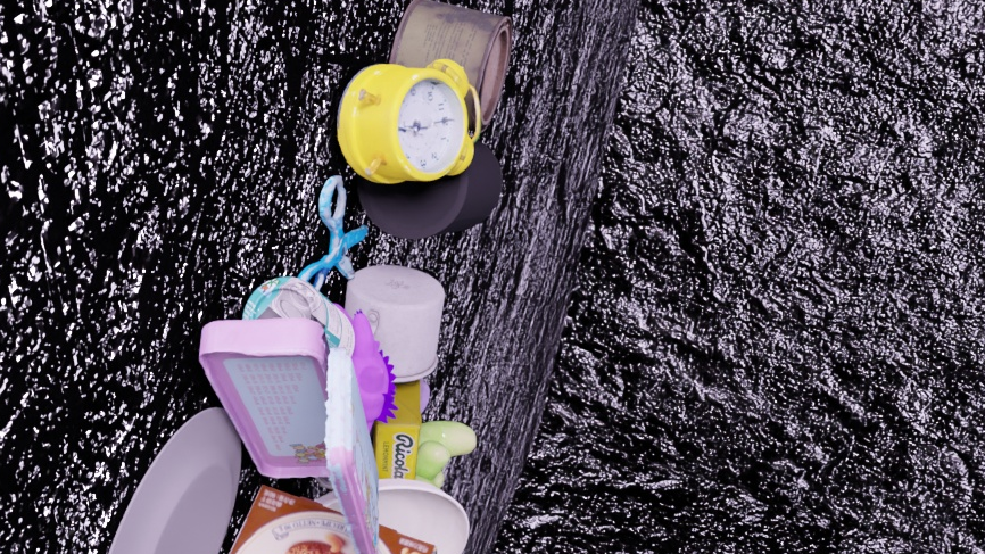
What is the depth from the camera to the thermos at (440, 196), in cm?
87.3
